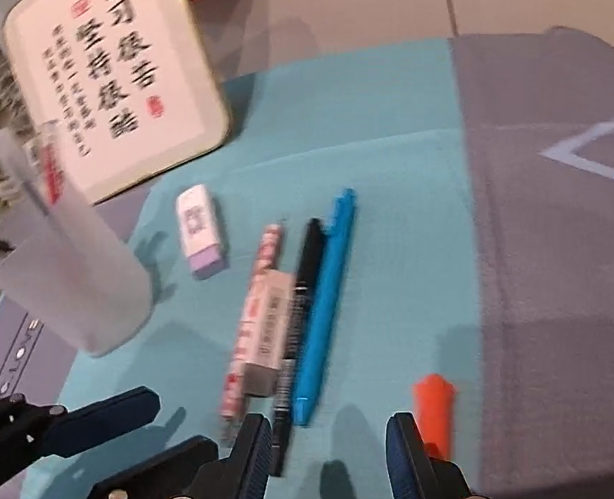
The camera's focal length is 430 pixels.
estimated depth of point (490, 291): 7 inches
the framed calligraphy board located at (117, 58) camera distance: 13 inches
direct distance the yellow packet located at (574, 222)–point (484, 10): not in this picture
